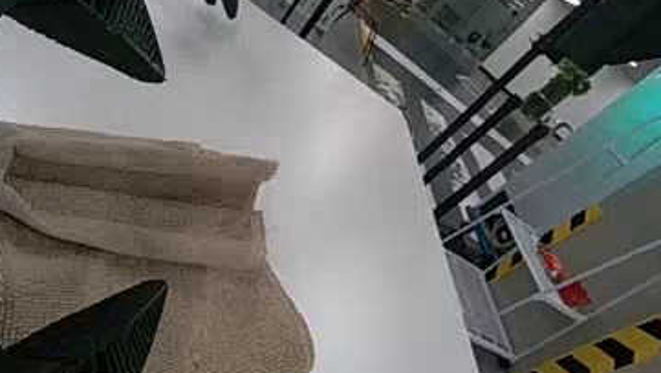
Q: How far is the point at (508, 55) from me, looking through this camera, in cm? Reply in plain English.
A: The point at (508, 55) sits 747.6cm from the camera.
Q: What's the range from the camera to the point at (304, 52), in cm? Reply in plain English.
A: From the lens, the point at (304, 52) is about 73.8cm away.
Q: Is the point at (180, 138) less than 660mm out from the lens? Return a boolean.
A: True
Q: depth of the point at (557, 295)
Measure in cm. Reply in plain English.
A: In camera coordinates, the point at (557, 295) has a depth of 175.6cm.
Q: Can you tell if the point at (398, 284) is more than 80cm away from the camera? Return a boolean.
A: False
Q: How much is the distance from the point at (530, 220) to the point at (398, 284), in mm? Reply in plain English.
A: The estimated distance from the point at (398, 284) to the point at (530, 220) is 2286mm.
